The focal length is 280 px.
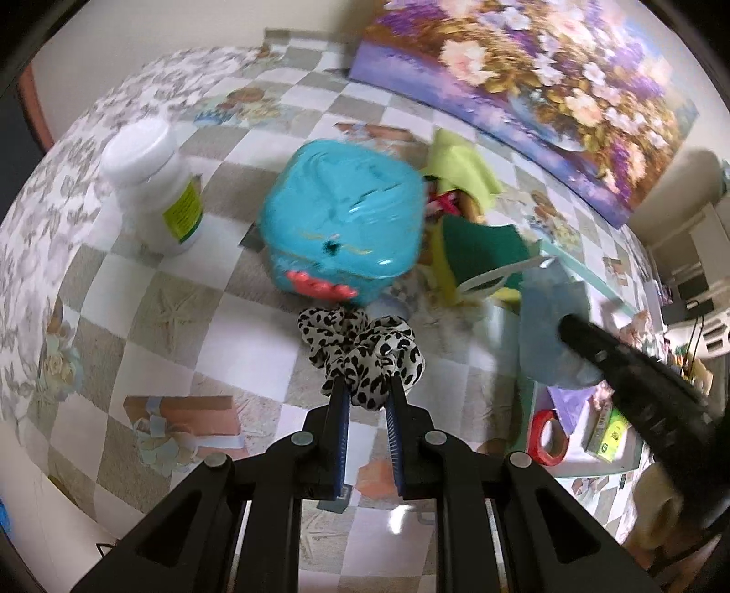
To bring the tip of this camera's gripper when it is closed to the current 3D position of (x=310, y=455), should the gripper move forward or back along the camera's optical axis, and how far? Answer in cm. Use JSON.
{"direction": "back", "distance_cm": 6.1}

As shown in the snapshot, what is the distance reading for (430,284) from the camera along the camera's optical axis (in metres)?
0.231

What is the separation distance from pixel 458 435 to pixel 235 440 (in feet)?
0.544

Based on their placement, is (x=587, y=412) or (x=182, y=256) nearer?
(x=182, y=256)

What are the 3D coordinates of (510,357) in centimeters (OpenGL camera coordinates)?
(13.4, -4.0, -23.0)

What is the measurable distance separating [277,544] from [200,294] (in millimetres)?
189

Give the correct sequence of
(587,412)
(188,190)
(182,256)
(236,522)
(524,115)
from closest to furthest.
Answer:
(236,522) → (188,190) → (182,256) → (587,412) → (524,115)

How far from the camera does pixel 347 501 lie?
0.540 ft

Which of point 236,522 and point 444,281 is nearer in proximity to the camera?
point 236,522

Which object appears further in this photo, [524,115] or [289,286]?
[524,115]

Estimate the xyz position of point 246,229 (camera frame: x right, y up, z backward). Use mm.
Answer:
(-96, 69, -208)

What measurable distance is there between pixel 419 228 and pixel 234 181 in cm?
18.5

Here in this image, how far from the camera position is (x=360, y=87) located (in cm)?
31.2

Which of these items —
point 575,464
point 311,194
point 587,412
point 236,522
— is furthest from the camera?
point 587,412

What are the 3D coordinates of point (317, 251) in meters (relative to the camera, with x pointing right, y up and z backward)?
(-0.021, 0.028, -0.124)

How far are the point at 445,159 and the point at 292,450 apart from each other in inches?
10.28

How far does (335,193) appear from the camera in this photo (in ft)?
0.427

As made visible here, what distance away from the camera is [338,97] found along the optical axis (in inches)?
11.48

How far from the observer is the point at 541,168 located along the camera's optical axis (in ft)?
1.175

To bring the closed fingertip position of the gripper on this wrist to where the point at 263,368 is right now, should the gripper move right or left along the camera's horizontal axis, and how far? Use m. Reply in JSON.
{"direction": "left", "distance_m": 0.068}

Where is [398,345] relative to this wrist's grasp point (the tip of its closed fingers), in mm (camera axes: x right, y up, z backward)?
(17, 19, -5)

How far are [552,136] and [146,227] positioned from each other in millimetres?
535

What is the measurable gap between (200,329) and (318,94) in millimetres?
329

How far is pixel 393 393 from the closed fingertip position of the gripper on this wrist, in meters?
0.028

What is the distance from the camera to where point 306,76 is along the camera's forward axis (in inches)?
11.83

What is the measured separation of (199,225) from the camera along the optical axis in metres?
0.187

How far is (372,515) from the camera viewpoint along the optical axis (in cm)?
16.5
